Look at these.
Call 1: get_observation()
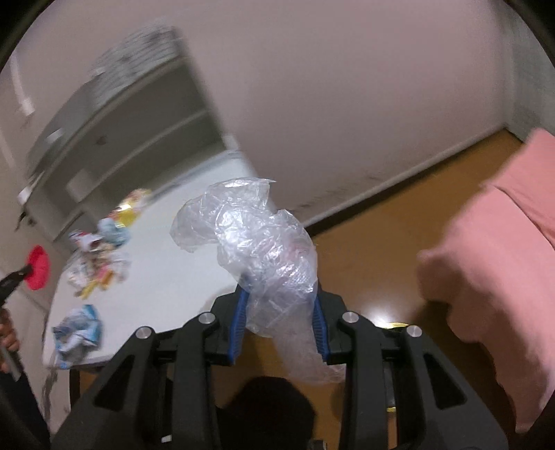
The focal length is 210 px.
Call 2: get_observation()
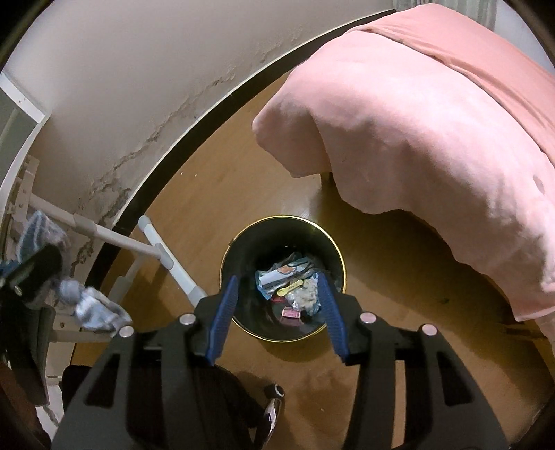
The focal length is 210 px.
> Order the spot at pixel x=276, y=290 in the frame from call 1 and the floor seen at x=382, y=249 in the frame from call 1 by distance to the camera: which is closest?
the spot at pixel x=276, y=290 in the frame from call 1
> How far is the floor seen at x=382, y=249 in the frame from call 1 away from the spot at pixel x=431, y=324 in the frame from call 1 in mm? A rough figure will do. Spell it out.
four hundred seventeen millimetres
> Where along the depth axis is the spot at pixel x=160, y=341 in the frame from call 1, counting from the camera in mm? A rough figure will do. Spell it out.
sixty-four millimetres
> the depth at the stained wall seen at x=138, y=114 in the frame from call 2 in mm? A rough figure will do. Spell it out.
five hundred seventy-one millimetres
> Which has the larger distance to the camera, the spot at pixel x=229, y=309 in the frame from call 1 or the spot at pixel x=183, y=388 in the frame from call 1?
the spot at pixel x=229, y=309 in the frame from call 1
